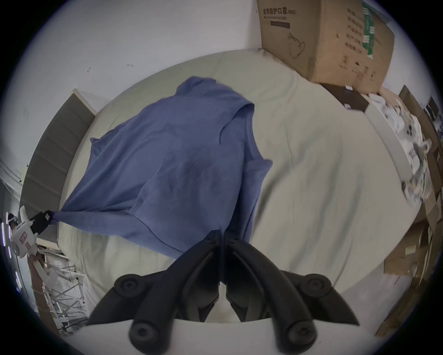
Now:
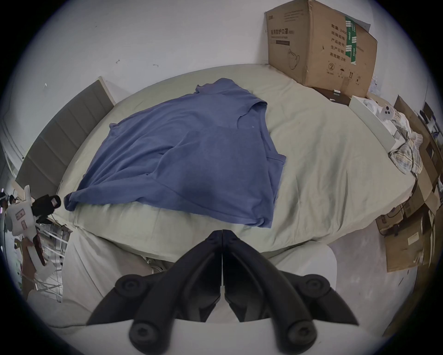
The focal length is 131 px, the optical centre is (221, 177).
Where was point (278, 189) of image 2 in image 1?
hidden
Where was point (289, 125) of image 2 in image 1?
[295, 172]
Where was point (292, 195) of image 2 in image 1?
hidden
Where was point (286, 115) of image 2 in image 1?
[292, 148]
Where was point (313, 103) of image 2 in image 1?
[325, 116]
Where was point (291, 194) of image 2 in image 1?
hidden
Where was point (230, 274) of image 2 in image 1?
on the gripper
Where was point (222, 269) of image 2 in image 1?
on the gripper
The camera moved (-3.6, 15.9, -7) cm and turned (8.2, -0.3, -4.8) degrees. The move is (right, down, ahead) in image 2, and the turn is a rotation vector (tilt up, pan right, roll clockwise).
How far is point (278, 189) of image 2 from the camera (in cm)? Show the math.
Same point in image 1: hidden, so can't triangulate
Depth by eye ≈ 19.9 cm
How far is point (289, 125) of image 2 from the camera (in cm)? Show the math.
Same point in image 1: (295, 172)
Lens distortion: too large to triangulate
Depth by eye ≈ 28.0 cm
